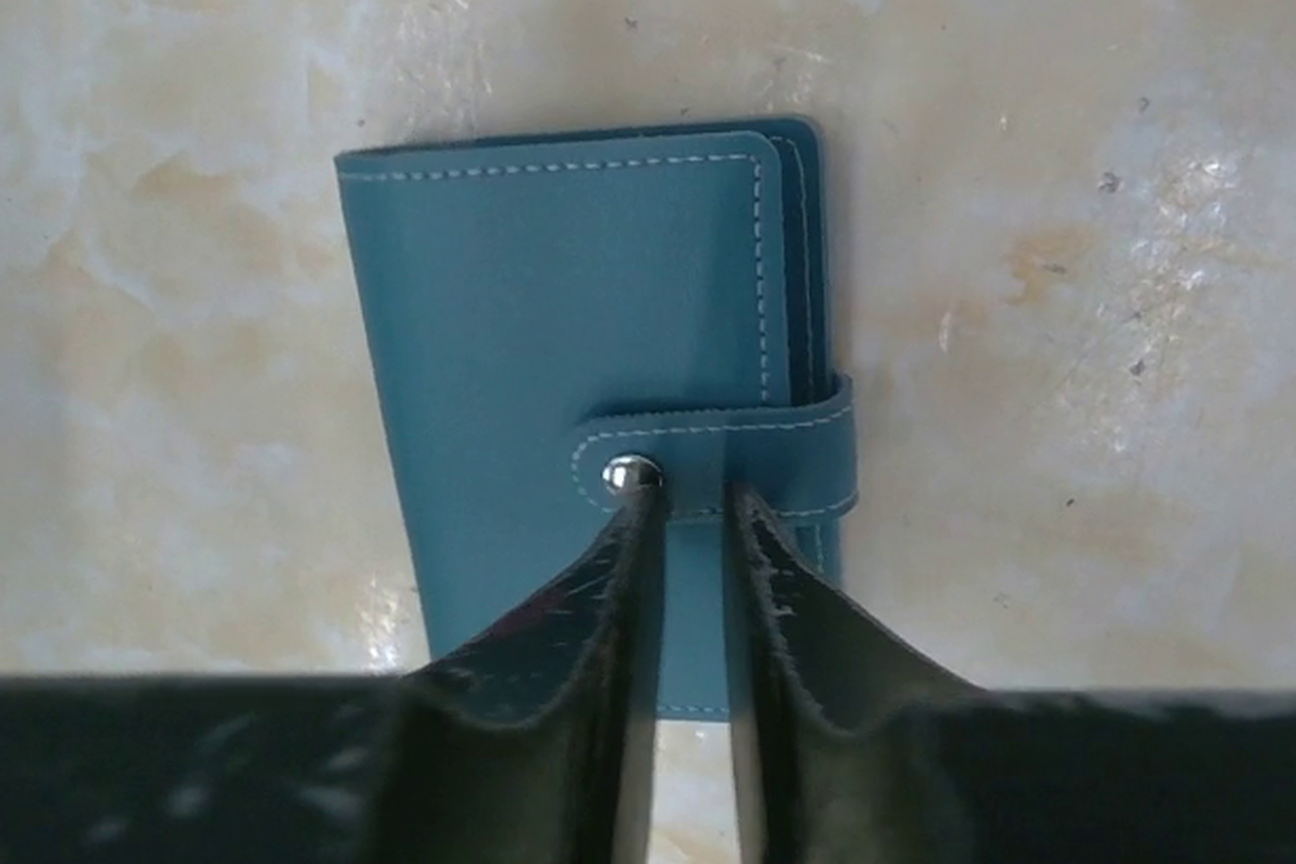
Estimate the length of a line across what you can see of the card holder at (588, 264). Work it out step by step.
Physical size ≈ 7.9 cm
Edges: (391, 454), (851, 394)
Size in the image = √((851 − 391)² + (454 − 394)²) = 464 px
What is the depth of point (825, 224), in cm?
14.7
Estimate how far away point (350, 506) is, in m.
0.186
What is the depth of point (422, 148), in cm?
14.1
